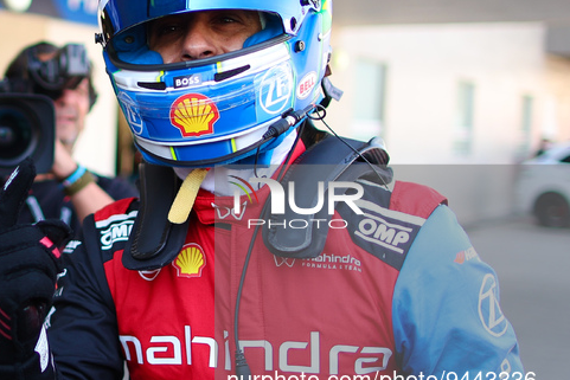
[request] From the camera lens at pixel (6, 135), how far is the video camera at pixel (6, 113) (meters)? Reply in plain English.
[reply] Looks like 0.04 m.
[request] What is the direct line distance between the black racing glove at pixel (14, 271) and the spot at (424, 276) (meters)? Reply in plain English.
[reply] Just about 0.41 m.
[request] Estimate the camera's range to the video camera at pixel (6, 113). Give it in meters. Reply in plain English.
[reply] Its depth is about 1.98 m.
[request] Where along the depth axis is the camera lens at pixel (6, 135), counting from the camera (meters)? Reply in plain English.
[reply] About 1.97 m from the camera.
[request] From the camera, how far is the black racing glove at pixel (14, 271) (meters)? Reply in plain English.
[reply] Close to 1.18 m.
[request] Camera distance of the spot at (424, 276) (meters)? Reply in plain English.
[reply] 1.24 m from the camera.
